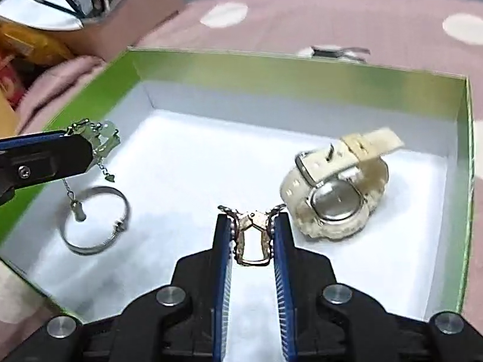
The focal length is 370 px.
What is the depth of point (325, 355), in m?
0.064
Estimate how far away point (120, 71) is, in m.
0.303
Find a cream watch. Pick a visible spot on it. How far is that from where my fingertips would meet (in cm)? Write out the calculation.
Where the fingertips would meet: pixel (258, 233), depth: about 12.9 cm
Cream watch: pixel (331, 208), depth: about 21.7 cm
Forward = object depth - fingertip depth = 21.7 - 12.9 = 8.8 cm
Right of the fingertips: about 4.5 cm
Down from the fingertips: about 1.0 cm
Distance = sqrt(forward^2 + right^2 + down^2) = sqrt(8.8^2 + 4.5^2 + 1.0^2) = 9.9 cm
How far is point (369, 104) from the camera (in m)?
0.243
